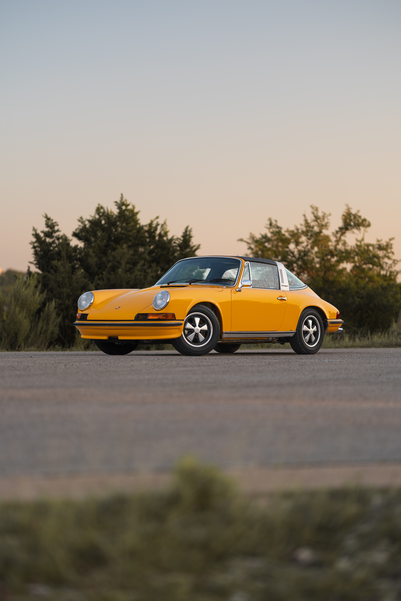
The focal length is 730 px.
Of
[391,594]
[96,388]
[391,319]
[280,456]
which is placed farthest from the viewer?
[391,319]

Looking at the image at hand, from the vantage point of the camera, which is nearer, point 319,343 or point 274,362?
point 274,362

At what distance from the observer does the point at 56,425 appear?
4.37m

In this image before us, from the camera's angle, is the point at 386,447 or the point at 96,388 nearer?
the point at 386,447

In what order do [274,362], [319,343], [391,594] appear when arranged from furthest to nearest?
[319,343] > [274,362] > [391,594]

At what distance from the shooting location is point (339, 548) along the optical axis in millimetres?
2457

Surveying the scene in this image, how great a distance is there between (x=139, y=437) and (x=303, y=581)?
1895 millimetres

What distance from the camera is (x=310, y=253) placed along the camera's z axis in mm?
56688

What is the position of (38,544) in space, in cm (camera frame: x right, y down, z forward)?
(-53, 79, 237)

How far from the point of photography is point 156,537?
2.44m

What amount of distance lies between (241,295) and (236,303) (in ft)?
0.69

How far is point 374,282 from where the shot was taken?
5528 centimetres

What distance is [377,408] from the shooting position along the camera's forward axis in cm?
520

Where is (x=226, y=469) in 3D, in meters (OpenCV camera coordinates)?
(0.12, 0.76, 3.27)

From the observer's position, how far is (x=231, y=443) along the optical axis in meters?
3.88

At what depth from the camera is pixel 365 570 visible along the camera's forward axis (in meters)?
2.30

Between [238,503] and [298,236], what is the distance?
55335 mm

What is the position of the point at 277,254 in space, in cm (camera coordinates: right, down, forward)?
(600, -362, 5725)

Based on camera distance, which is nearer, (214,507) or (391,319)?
(214,507)

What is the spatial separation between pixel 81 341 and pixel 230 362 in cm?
801

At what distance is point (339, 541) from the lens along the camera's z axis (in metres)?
2.51

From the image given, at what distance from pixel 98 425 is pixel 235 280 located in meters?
7.38

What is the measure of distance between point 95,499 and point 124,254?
876 inches
